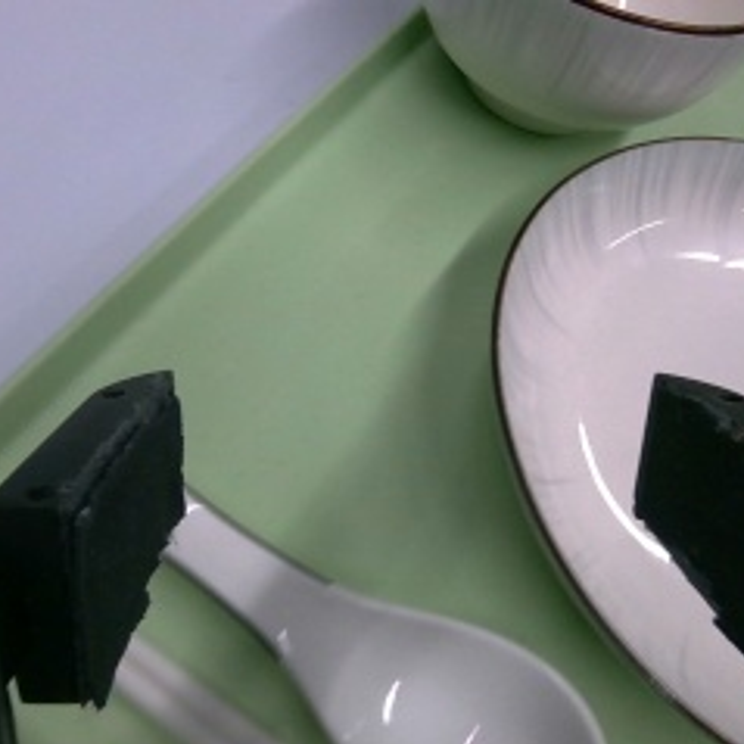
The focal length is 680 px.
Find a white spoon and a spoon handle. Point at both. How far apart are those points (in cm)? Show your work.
White spoon: at (412, 680), depth ≈ 15.2 cm
Spoon handle: at (253, 580), depth ≈ 15.3 cm
Difference across the image ≈ 4.2 cm
Depth difference = 15.3 - 15.2 = 0.1 cm
Distance = √(difference across the image² + depth difference²) = √(4.2² + 0.1²) = 4.2 cm
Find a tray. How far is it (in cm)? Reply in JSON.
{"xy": [309, 300], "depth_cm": 19.4}
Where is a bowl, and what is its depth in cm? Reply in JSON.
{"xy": [577, 66], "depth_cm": 18.7}
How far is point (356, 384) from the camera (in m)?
0.18
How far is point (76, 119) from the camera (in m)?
0.21
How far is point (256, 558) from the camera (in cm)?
15.4
